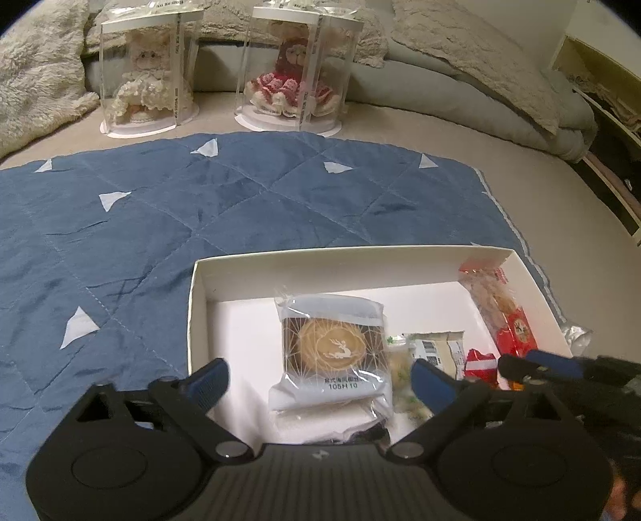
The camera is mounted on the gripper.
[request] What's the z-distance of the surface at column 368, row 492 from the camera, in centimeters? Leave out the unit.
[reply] 4.7
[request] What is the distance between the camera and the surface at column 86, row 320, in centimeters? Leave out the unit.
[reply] 19.0
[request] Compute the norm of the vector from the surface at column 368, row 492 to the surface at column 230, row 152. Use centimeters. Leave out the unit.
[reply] 37.5
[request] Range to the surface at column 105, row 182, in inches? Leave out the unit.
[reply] 10.7
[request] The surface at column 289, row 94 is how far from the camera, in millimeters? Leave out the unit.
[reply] 396
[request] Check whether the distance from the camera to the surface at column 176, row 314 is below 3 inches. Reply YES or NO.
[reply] NO
